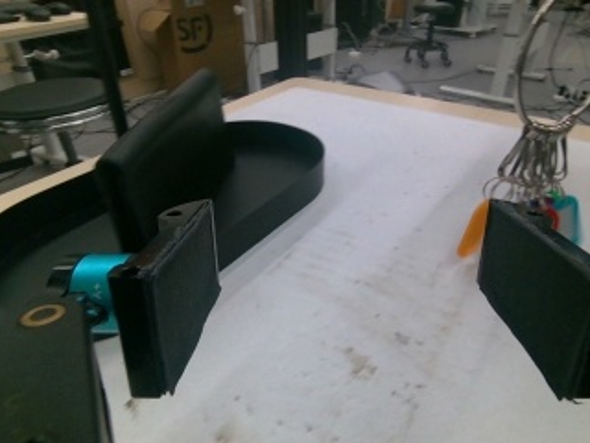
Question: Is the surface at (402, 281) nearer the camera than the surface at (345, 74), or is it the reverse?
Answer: the surface at (402, 281)

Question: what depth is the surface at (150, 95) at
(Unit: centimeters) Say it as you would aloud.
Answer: two hundred sixty-seven centimetres

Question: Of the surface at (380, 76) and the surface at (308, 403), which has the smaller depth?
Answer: the surface at (308, 403)

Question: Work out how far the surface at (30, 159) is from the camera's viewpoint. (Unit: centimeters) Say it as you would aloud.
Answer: one hundred eighty-eight centimetres

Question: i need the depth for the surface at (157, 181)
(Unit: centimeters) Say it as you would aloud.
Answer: twenty-five centimetres

